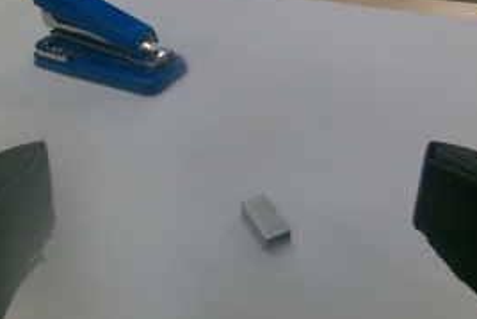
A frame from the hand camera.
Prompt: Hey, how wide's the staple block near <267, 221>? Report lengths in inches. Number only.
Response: 0.6

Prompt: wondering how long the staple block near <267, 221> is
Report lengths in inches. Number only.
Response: 1.0

